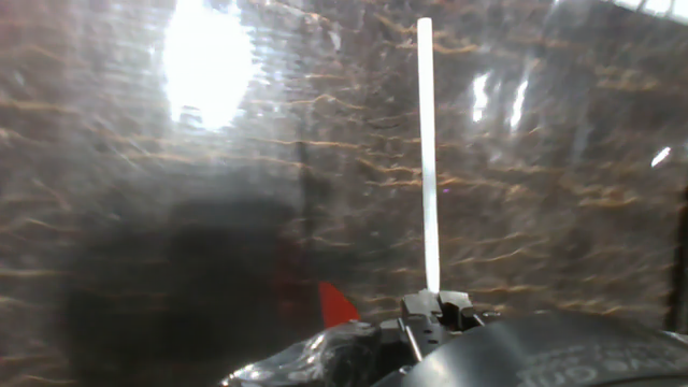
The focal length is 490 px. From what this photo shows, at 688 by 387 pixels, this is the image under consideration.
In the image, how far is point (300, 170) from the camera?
497mm

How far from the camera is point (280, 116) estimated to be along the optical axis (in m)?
0.483

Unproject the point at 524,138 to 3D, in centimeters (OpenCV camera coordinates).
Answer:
(20.1, -6.8, 56.6)

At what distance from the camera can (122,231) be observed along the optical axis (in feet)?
1.502

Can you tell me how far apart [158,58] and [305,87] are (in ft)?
0.450

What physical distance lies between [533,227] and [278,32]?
36.8cm

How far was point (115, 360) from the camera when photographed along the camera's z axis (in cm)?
47.4

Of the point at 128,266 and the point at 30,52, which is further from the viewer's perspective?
the point at 128,266

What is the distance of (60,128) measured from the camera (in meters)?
0.430

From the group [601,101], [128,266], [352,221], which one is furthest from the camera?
[601,101]

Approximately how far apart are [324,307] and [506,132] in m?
0.286

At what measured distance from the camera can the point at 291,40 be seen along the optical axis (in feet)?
1.560

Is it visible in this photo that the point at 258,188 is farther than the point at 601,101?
No

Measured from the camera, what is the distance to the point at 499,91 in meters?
0.549

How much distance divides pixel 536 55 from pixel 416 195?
0.212 m

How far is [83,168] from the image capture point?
0.440m

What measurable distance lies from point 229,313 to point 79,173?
193 millimetres

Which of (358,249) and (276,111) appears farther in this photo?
(358,249)

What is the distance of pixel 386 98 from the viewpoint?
512mm

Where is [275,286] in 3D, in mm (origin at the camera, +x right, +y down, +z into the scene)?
(-79, 94, 507)

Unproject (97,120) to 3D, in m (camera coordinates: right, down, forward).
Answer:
(-0.227, -0.068, 0.437)

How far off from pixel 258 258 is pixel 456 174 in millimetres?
236

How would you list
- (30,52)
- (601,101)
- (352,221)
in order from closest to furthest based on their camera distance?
(30,52) → (352,221) → (601,101)
